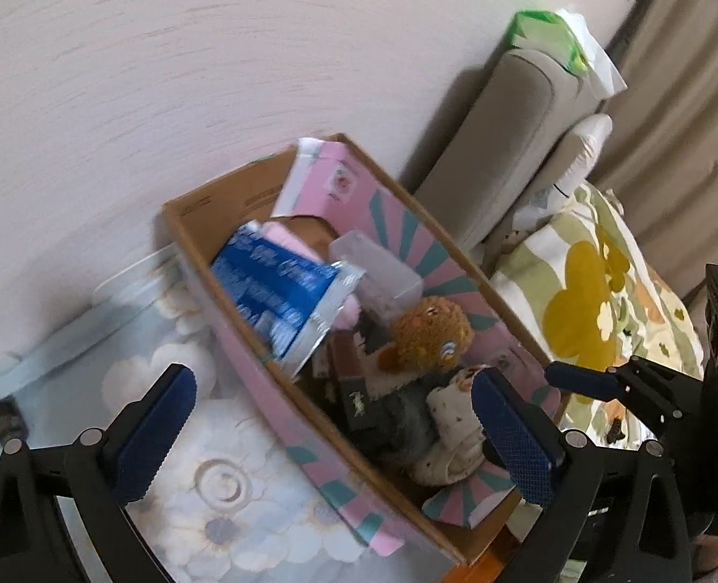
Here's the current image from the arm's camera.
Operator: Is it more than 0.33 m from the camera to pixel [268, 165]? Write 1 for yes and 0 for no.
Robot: 0
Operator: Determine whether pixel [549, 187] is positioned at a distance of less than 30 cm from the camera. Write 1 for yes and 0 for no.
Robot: 0
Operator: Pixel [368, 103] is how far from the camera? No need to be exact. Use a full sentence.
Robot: From the lens, pixel [368, 103] is about 28 cm away.
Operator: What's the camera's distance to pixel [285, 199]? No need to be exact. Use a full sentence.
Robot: Pixel [285, 199] is at a depth of 29 cm.
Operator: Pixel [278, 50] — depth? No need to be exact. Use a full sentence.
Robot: From the viewpoint of this photo, pixel [278, 50] is 17 cm away.
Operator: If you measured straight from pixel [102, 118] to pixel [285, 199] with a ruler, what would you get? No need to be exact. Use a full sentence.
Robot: The distance from pixel [102, 118] to pixel [285, 199] is 18 cm.
